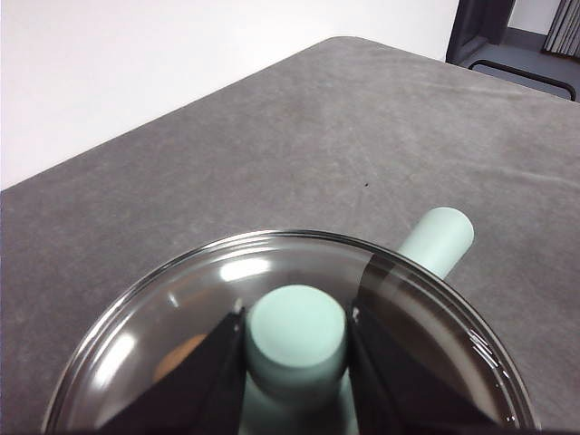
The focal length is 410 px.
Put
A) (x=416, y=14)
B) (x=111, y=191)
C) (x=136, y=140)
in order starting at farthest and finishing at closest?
(x=416, y=14) > (x=136, y=140) > (x=111, y=191)

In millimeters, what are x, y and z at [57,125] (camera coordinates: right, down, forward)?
(-262, -101, 453)

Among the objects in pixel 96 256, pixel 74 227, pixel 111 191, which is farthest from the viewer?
pixel 111 191

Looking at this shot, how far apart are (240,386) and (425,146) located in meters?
0.46

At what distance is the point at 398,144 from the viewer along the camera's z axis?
517mm

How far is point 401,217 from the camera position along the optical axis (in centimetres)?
42.0

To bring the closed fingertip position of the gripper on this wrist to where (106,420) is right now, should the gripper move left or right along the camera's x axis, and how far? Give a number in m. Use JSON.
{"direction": "left", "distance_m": 0.065}

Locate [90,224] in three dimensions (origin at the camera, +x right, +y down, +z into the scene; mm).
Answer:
(-200, 6, 400)

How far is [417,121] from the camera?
1.830 ft

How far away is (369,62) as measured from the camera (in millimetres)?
696

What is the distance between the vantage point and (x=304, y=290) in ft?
0.40

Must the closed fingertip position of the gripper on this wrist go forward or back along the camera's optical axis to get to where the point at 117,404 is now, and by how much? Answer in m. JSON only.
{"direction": "forward", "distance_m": 0.025}

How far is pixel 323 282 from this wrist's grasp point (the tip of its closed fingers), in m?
0.08

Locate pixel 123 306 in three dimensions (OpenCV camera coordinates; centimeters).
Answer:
(-7.0, 3.6, 16.7)

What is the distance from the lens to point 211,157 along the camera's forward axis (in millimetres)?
486

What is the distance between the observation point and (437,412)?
0.228ft

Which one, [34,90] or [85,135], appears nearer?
[34,90]

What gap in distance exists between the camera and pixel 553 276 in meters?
0.37

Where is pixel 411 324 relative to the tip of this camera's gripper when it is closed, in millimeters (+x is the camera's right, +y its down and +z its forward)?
(50, 18, 61)

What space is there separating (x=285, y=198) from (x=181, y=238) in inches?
4.50

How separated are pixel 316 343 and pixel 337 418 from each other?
0.02 metres

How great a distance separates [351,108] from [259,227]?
0.27 meters

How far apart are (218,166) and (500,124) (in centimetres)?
38.0

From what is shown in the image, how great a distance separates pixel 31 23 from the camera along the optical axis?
1.277 feet

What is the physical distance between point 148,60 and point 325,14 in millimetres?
371

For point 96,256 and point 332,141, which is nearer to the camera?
point 96,256

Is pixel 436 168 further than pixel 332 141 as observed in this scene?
No
